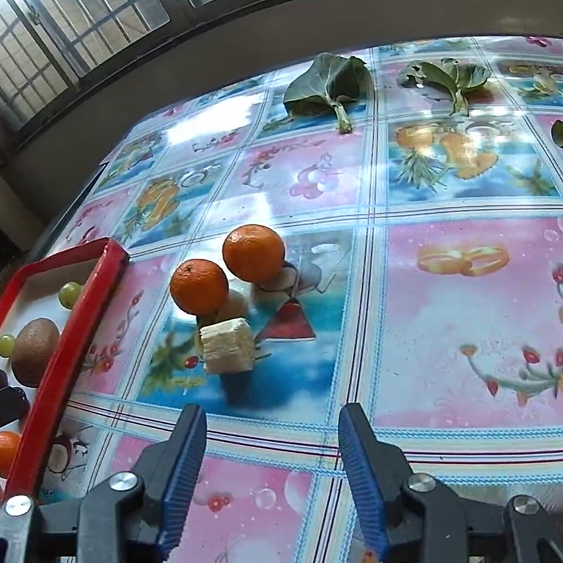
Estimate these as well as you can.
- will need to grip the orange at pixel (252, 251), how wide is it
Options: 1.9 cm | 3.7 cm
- 3.7 cm
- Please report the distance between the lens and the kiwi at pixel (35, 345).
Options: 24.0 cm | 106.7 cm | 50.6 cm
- 24.0 cm
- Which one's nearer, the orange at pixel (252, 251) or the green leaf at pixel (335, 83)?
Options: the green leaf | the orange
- the orange
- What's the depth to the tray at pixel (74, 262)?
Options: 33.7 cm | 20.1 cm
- 33.7 cm
